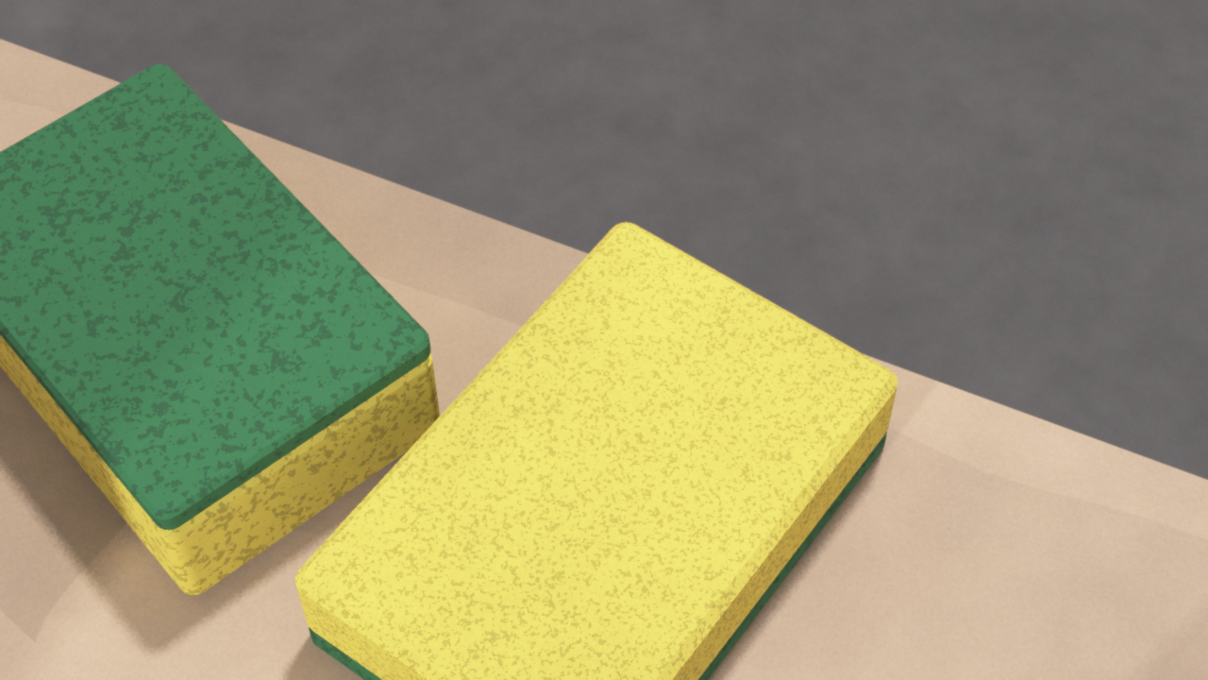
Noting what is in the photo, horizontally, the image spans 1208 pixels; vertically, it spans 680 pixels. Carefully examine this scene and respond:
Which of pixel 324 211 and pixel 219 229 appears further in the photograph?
pixel 324 211

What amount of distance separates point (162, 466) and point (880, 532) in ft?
0.473

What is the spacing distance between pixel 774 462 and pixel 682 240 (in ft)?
3.614

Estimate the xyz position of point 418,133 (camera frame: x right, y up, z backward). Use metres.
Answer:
(-0.146, 0.162, -1.538)

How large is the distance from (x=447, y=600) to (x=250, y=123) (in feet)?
4.027

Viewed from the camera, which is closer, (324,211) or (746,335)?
(746,335)

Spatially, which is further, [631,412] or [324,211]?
[324,211]

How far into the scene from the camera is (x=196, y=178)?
0.411 metres

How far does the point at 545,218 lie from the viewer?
1.489m

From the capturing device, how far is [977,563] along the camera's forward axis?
15.62 inches

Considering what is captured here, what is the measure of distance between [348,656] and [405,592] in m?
0.024

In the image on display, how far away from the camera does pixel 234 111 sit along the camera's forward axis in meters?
1.552

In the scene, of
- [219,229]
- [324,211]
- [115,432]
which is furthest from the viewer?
[324,211]

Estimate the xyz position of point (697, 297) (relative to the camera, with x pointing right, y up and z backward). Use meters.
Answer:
(0.019, 0.009, -0.402)

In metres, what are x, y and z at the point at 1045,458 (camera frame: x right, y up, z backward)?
(0.093, -0.025, -0.411)

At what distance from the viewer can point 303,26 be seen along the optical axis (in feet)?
5.262

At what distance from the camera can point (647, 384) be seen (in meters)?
0.390

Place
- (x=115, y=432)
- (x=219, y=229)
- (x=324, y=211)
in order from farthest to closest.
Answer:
(x=324, y=211)
(x=219, y=229)
(x=115, y=432)

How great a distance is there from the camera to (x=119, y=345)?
1.271 ft

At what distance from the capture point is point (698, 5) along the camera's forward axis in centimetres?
161.6

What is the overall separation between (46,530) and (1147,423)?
110.0 cm

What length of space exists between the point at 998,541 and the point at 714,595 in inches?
2.76

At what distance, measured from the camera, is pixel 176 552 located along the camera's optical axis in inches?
14.83
